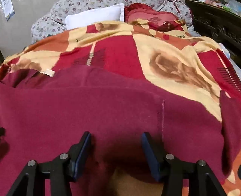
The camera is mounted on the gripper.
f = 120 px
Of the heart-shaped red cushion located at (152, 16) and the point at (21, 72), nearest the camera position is the point at (21, 72).
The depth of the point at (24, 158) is 10 cm.
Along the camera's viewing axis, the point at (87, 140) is 10 cm out.
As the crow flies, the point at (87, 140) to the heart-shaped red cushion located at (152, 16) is 77 cm.
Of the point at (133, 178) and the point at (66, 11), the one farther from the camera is the point at (66, 11).
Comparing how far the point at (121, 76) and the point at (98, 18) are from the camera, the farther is the point at (98, 18).
